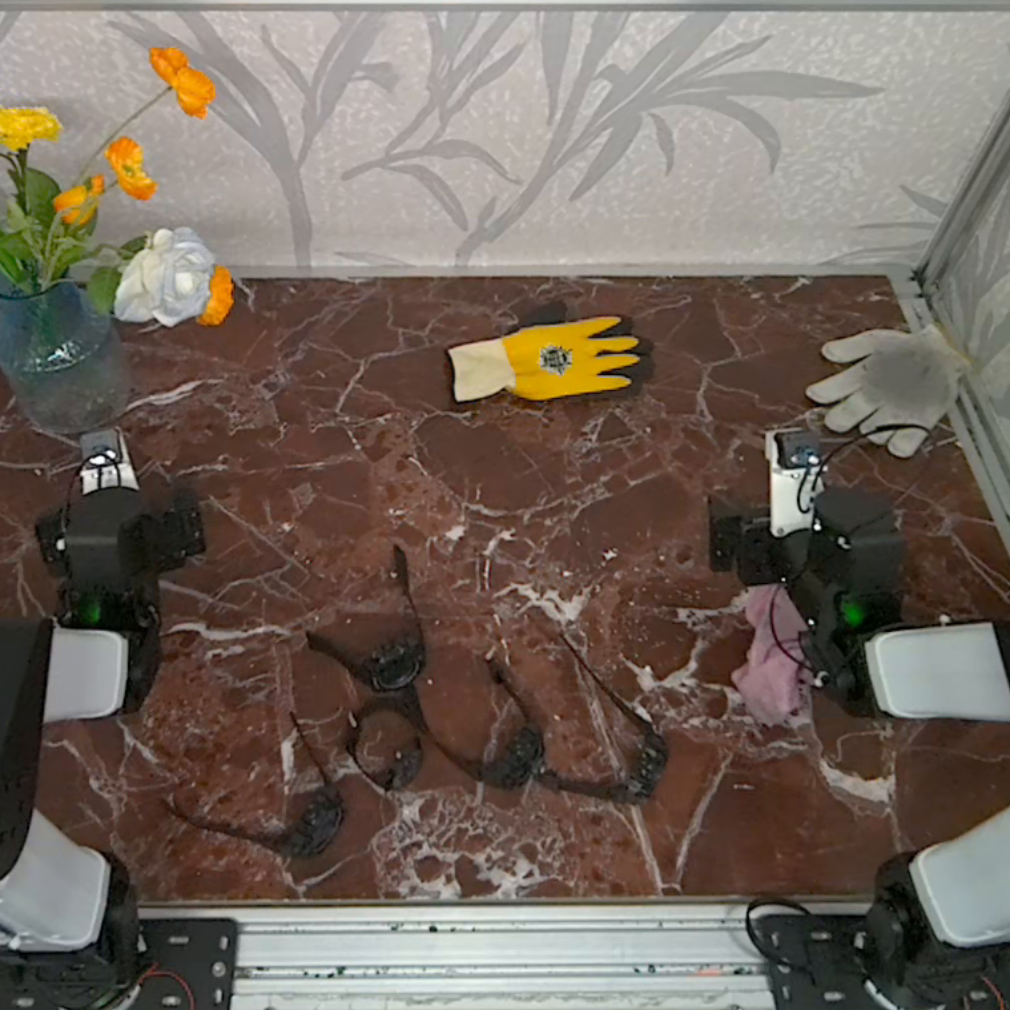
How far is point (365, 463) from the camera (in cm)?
105.9
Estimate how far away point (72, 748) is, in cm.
86.3
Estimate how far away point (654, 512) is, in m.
1.020
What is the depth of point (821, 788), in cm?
84.4
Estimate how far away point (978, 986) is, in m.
0.739
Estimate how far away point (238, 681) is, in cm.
90.3
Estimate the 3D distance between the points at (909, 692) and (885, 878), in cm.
15.1
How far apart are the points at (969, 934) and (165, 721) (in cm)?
63.4
